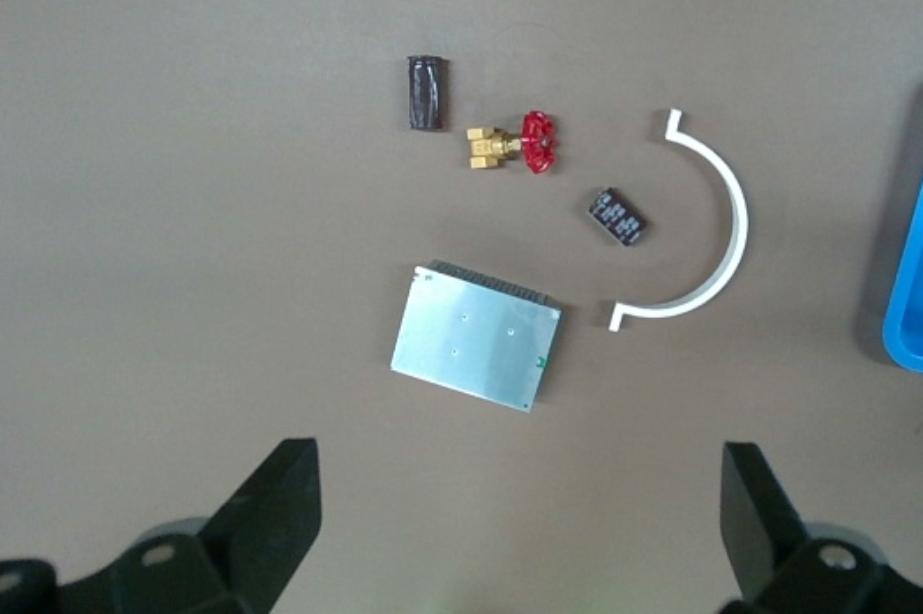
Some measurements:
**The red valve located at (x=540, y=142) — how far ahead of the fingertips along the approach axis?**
about 0.407 meters

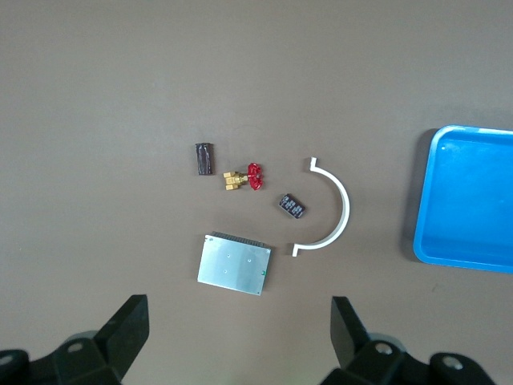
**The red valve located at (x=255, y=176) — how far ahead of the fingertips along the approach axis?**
about 0.424 meters

